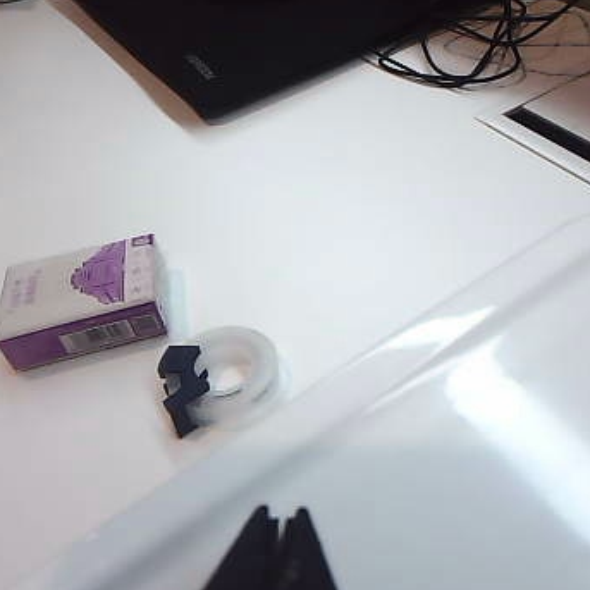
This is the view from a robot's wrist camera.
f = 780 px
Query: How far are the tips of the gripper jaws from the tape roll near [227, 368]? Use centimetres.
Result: 24.7 centimetres
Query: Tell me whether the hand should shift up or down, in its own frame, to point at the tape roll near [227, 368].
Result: down
